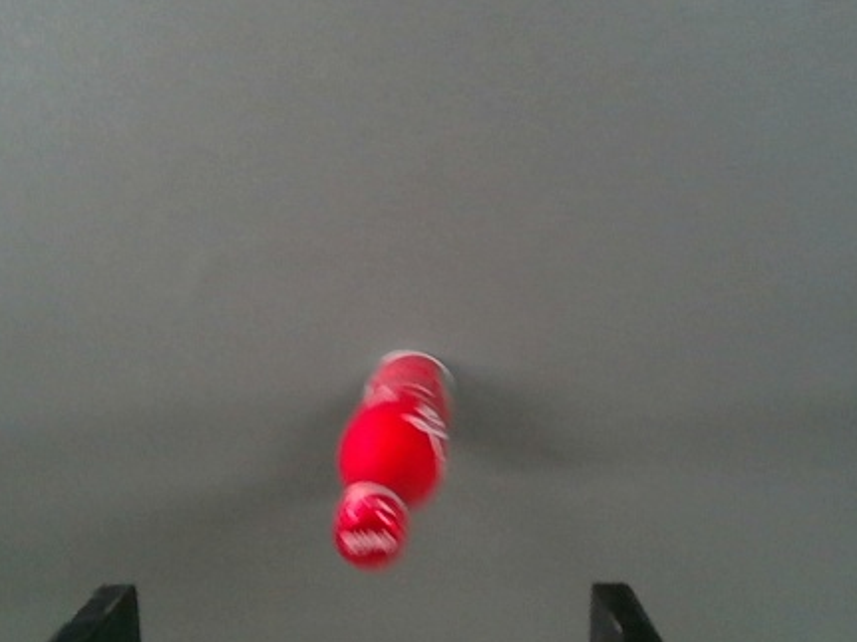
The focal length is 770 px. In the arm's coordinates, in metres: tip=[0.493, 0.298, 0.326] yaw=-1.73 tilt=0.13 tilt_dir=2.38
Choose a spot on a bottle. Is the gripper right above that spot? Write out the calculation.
Bottle: pixel (392, 460)
Spot straight below the gripper: (432, 291)
Error right in the image ≈ -0.010 m
Error up in the image ≈ -0.044 m
Image right, in the arm's axes = (cos(yaw), sin(yaw)) = (cos(-1.73), sin(-1.73)) = (-0.159, -0.987)
Image up, in the arm's axes = (-sin(yaw), cos(yaw)) = (0.987, -0.159)
Move = error right · image right + error up · image up = -0.010 · (-0.159, -0.987) + (-0.044) · (0.987, -0.159) = (-0.042, 0.017) m
Target = tip + move = (0.493, 0.298) + (-0.042, 0.017) = (0.451, 0.315) m
Length of the move = √((-0.042)² + 0.017²) = 0.045 m
Lined up (within 0.02 m)? 0.045 ≥ 0.02, so no
